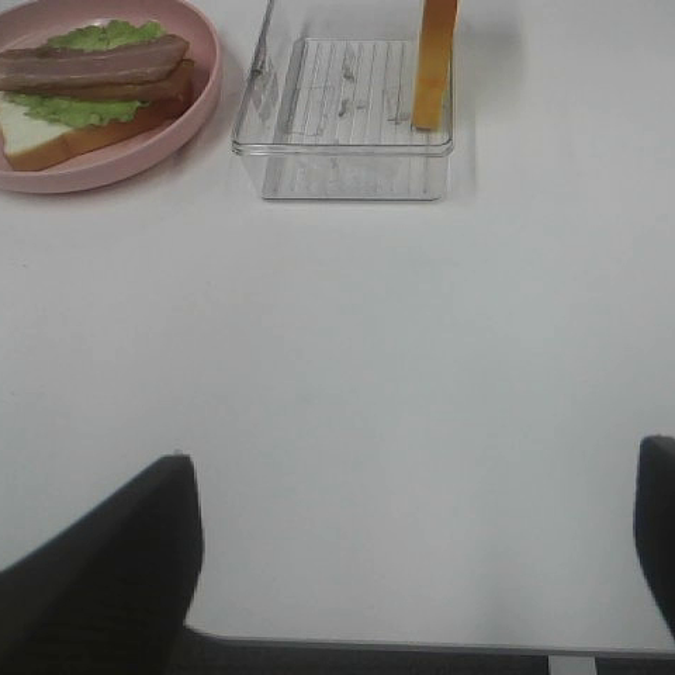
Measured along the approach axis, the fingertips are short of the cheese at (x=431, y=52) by 36 centimeters.
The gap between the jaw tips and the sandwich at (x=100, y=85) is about 43 centimeters.
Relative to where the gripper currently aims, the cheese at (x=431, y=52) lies 2 centimeters to the right and 7 centimeters up.
